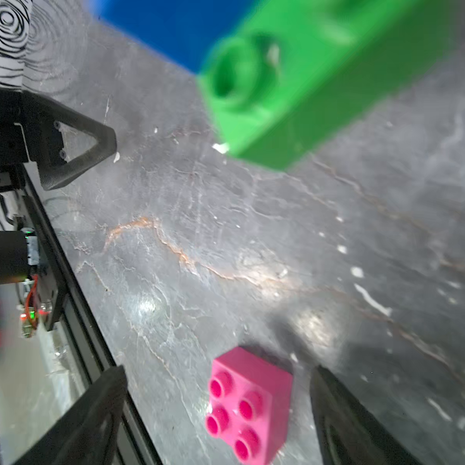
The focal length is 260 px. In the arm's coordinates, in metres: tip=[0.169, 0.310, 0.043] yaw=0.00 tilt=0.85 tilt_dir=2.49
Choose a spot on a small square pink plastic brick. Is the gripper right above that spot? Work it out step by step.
Small square pink plastic brick: at (250, 386)
Spot straight below the gripper: (272, 349)
Offset right in the picture ≈ 0.001 m
Offset up in the picture ≈ -0.009 m
Picture right, in the arm's axes = (cos(yaw), sin(yaw)) = (cos(0.00), sin(0.00)) = (1.000, 0.000)
Picture up, in the arm's axes = (-sin(yaw), cos(yaw)) = (0.000, 1.000)
Move = offset right × picture right + offset up × picture up = 0.001 × (1.000, 0.000) + (-0.009) × (0.000, 1.000) = (0.001, -0.009) m
Goal = tip + move = (0.169, 0.310) + (0.001, -0.009) = (0.170, 0.301) m
Distance to move = √(0.001² + (-0.009)²) = 0.009 m
Lined up (within 0.02 m)? 0.009 < 0.02, so yes
